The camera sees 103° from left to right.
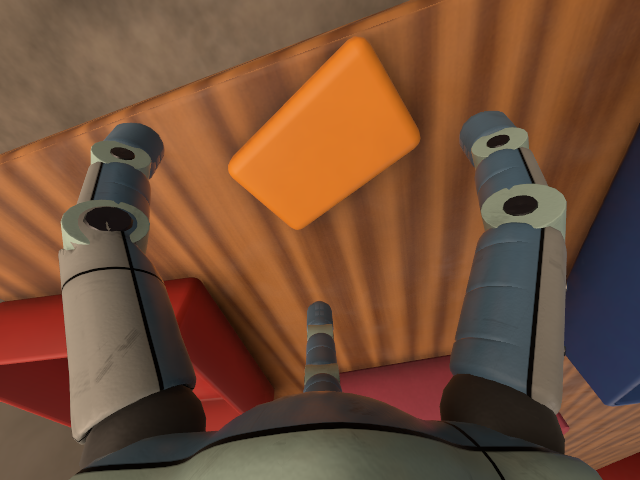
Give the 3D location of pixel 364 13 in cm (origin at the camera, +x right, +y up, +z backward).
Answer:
(13.2, 67.1, -75.4)

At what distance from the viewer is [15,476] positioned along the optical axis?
2.152m

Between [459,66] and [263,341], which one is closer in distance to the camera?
[459,66]

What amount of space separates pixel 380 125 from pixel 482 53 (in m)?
0.089

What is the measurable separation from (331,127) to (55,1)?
1087mm

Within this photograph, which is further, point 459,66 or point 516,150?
point 459,66

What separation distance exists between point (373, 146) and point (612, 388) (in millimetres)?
435

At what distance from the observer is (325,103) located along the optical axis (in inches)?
6.93

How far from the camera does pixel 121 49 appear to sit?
2.580 ft

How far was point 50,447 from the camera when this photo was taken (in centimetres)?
240.4

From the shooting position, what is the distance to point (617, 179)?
247 mm

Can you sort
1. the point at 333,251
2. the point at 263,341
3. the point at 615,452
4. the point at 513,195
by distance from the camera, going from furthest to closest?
the point at 615,452
the point at 263,341
the point at 333,251
the point at 513,195

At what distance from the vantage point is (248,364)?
0.434 metres

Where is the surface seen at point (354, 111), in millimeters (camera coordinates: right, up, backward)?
(24, 91, -180)

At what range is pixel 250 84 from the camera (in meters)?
0.191

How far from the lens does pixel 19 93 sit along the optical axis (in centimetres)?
85.0

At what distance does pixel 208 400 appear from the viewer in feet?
1.825

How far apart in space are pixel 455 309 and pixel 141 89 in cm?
111.5

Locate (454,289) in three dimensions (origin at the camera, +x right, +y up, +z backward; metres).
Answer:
(0.190, -0.070, -0.359)

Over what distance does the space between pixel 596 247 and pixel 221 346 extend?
0.475m

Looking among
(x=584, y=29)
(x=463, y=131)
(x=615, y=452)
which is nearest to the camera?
(x=463, y=131)

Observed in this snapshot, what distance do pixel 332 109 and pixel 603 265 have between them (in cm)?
35.0
